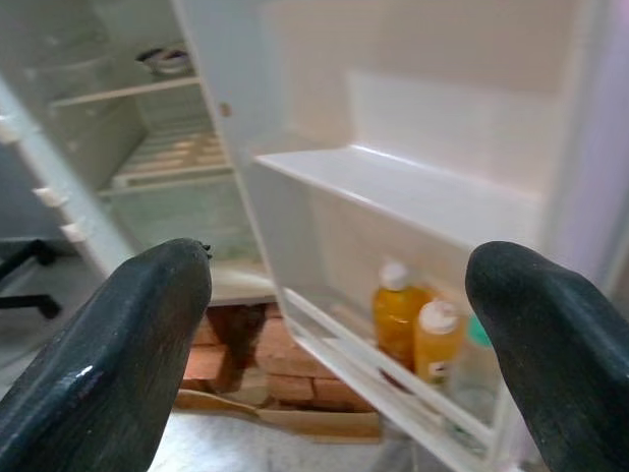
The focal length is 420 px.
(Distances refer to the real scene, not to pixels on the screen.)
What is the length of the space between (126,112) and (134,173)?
19.9cm

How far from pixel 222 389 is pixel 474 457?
60.8 cm

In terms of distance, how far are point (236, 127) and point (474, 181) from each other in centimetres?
25.4

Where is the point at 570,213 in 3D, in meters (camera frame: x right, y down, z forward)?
(0.176, -0.016, 0.284)

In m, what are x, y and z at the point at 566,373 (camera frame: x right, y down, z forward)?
(0.041, 0.022, 0.066)

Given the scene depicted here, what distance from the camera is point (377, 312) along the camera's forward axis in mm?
540

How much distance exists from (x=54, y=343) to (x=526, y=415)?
0.270ft

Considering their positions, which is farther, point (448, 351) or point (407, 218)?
point (448, 351)

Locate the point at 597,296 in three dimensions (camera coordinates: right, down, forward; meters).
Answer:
(0.046, 0.010, 0.067)

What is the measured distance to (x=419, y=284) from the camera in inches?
19.24

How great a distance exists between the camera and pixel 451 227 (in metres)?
0.333

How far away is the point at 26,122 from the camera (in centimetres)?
66.4

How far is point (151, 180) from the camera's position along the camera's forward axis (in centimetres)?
78.8

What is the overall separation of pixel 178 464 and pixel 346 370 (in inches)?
19.05

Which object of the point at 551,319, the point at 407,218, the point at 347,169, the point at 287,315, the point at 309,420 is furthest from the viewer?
the point at 309,420

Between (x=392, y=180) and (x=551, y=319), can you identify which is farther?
(x=392, y=180)

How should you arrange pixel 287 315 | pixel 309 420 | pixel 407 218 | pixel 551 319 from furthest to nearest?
pixel 309 420 > pixel 287 315 > pixel 407 218 > pixel 551 319

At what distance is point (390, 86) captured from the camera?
38.7cm

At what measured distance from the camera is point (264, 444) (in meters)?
0.854

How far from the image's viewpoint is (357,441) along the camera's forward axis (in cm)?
83.3

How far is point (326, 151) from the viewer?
1.485 feet

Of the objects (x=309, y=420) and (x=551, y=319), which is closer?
(x=551, y=319)

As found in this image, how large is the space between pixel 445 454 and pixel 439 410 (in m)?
0.049
